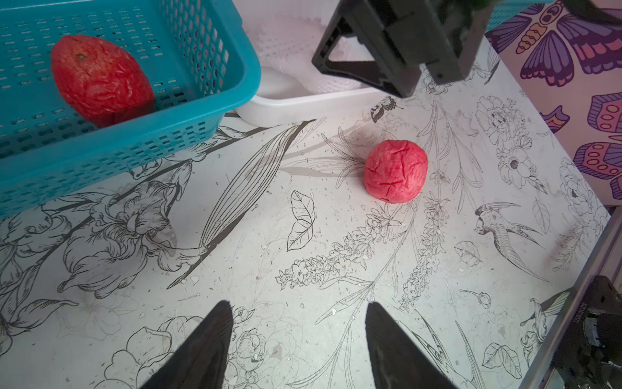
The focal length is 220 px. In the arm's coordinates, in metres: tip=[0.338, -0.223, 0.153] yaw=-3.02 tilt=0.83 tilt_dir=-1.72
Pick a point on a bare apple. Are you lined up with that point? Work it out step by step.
Bare apple: at (396, 170)
Spot straight below the gripper: (262, 288)
Error right in the picture ≈ 0.129 m
Error up in the picture ≈ 0.110 m
Picture right, in the arm's axes = (cos(yaw), sin(yaw)) = (cos(-3.02), sin(-3.02)) = (-0.993, -0.121)
Picture up, in the arm's axes = (-sin(yaw), cos(yaw)) = (0.121, -0.993)
Move = error right × picture right + error up × picture up = 0.129 × (-0.993, -0.121) + 0.110 × (0.121, -0.993) = (-0.115, -0.125) m
New position = tip + move = (0.338, -0.223) + (-0.115, -0.125) = (0.223, -0.348) m
Distance to move = √((-0.115)² + (-0.125)²) = 0.170 m
Lined up (within 0.02 m)? 0.170 ≥ 0.02, so no
